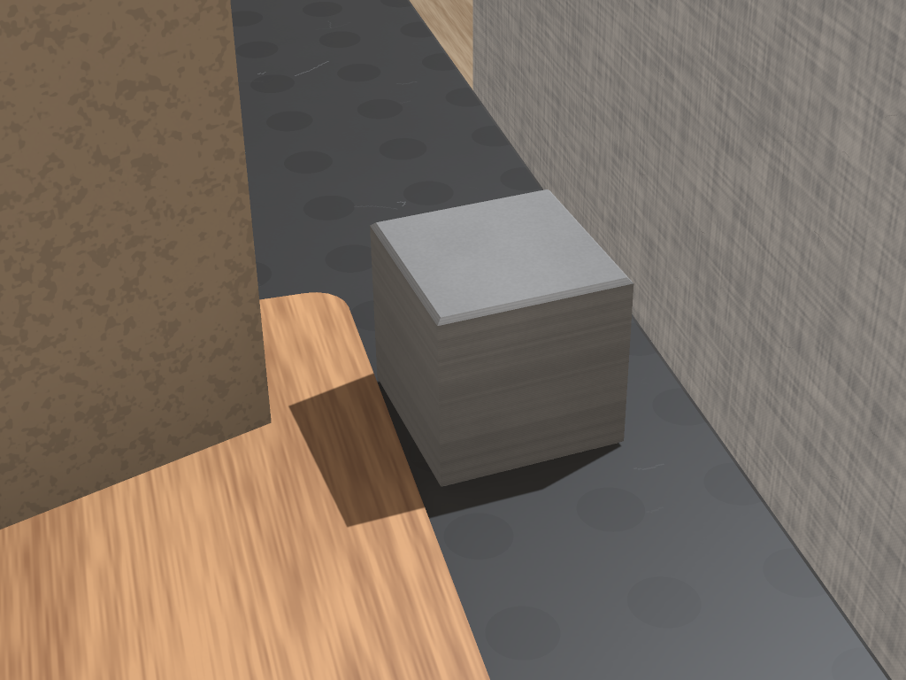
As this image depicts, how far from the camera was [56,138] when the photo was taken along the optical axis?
29.0 cm

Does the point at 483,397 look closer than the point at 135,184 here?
No

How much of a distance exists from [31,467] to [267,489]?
50mm

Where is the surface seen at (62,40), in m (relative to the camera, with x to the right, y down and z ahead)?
(-0.072, -0.055, 0.281)

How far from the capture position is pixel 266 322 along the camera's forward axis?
389 millimetres

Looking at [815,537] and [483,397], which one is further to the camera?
[815,537]

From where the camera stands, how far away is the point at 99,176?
0.299 meters

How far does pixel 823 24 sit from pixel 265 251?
1.361 ft

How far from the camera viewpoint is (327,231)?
433 millimetres

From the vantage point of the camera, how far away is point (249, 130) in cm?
48.7

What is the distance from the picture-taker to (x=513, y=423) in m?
0.335

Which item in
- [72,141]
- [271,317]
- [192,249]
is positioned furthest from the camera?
[271,317]

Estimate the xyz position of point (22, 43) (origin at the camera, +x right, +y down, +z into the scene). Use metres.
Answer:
(-0.078, -0.054, 0.277)

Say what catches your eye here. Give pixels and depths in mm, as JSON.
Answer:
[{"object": "block", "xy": [500, 334], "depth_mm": 321}]

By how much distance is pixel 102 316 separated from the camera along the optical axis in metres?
0.314

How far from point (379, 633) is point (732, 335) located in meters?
0.643

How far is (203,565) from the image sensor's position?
0.314 metres

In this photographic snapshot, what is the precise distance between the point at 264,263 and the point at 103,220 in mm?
117
